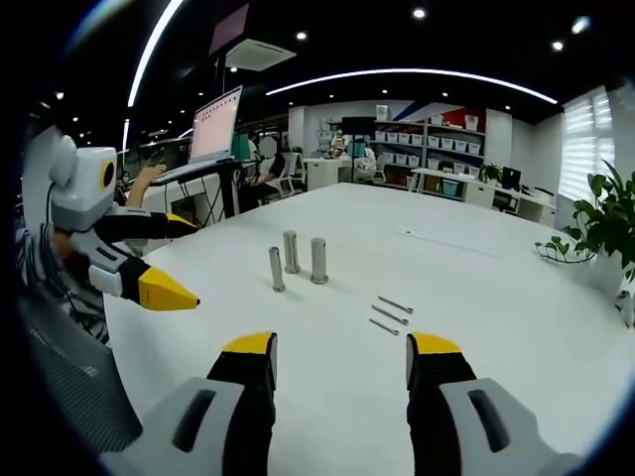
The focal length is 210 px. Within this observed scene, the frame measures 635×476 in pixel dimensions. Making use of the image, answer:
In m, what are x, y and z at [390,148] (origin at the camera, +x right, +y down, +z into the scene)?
(1.458, -2.314, 4.636)

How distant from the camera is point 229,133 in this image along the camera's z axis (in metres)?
0.524

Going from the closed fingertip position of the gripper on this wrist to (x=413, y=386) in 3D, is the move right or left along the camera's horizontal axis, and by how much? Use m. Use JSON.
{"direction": "right", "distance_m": 0.030}

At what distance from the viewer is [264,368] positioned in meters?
0.072

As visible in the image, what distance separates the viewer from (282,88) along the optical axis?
389.9cm

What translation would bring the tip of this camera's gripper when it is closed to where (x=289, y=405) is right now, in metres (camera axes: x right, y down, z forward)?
(-0.039, 0.075, 0.010)

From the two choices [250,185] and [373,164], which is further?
[373,164]

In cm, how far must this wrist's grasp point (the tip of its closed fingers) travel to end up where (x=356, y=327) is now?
10.9

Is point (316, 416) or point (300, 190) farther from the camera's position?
point (300, 190)

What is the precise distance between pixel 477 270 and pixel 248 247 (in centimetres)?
45.9

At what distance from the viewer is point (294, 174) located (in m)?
3.447

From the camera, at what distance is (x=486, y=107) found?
3.154m

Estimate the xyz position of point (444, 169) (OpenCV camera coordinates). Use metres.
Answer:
(2.569, -1.674, 4.073)

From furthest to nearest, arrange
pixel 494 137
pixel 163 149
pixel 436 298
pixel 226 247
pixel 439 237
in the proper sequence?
pixel 163 149 → pixel 494 137 → pixel 439 237 → pixel 226 247 → pixel 436 298

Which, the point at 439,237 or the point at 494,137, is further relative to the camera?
the point at 494,137

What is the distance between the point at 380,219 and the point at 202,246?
18.29 inches

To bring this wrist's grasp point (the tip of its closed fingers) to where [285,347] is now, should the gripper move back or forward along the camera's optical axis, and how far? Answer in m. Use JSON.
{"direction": "forward", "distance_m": 0.070}

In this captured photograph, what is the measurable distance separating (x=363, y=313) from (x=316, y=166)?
339.3cm

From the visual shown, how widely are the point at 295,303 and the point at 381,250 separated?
21.5cm

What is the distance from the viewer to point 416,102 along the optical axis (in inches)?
164.39

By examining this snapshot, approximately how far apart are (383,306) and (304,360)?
0.410 feet

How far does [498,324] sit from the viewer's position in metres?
0.201

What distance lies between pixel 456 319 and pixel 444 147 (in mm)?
4959

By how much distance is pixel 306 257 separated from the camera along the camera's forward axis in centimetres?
37.5

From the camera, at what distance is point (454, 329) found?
21.0 cm

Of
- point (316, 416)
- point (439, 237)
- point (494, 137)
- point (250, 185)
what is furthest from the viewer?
point (494, 137)

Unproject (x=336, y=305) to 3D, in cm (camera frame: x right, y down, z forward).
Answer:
(0.8, 8.1, 26.0)
